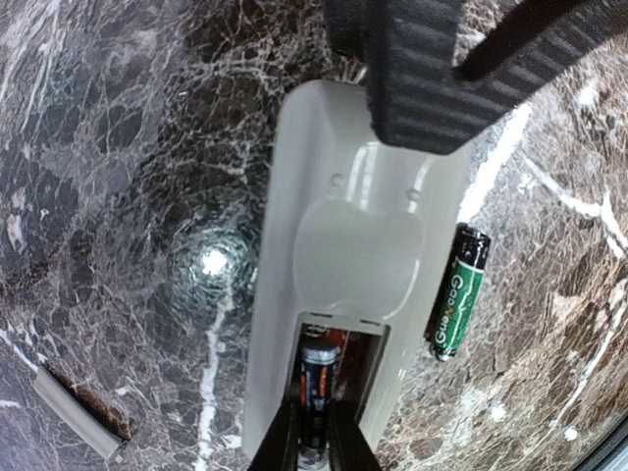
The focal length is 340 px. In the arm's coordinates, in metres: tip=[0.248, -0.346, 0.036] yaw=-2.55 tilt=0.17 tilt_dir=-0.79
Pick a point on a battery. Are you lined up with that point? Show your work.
Battery: pixel (316, 377)
Where the gripper would land: (313, 415)
Error right in the image ≈ 0.001 m
Error up in the image ≈ 0.017 m
Image right, in the arm's axes = (cos(yaw), sin(yaw)) = (cos(-2.55), sin(-2.55)) = (-0.830, -0.558)
Image up, in the arm's axes = (-sin(yaw), cos(yaw)) = (0.558, -0.830)
Move = error right × image right + error up × image up = 0.001 × (-0.830, -0.558) + 0.017 × (0.558, -0.830) = (0.009, -0.015) m
Target = tip + move = (0.248, -0.346) + (0.009, -0.015) = (0.257, -0.361) m
Distance to move = √(0.009² + (-0.015)²) = 0.017 m
Lined up (within 0.02 m)? 0.017 < 0.02, so yes
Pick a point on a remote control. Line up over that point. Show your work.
Remote control: pixel (353, 255)
Where the gripper would land: (313, 415)
Error right in the image ≈ 0.010 m
Error up in the image ≈ 0.052 m
Image right, in the arm's axes = (cos(yaw), sin(yaw)) = (cos(-2.55), sin(-2.55)) = (-0.830, -0.558)
Image up, in the arm's axes = (-sin(yaw), cos(yaw)) = (0.558, -0.830)
Move = error right × image right + error up × image up = 0.010 × (-0.830, -0.558) + 0.052 × (0.558, -0.830) = (0.021, -0.049) m
Target = tip + move = (0.248, -0.346) + (0.021, -0.049) = (0.269, -0.395) m
Distance to move = √(0.021² + (-0.049)²) = 0.053 m
Lined up to begin with (within 0.02 m)? 0.053 ≥ 0.02, so no
